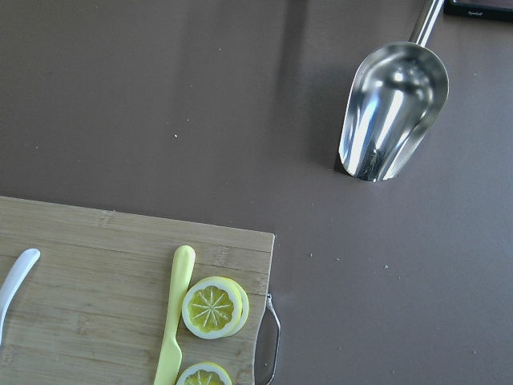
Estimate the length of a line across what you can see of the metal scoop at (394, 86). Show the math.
Physical size ~ 9.8 cm
Opposite edges: (358, 67), (440, 111)
Apparent size = sqrt((440 - 358)**2 + (111 - 67)**2) = 93 px
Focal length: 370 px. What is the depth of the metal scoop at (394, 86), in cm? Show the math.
Depth = focal length * physical size / apparent size = 370 * 9.8 / 93 = 39.0 cm
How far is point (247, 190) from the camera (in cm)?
42.1
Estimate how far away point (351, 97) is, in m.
0.396
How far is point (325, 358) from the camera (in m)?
0.388
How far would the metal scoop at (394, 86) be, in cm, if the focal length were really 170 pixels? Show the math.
Depth = focal length * physical size / apparent size = 170 * 9.8 / 93 = 17.9 cm
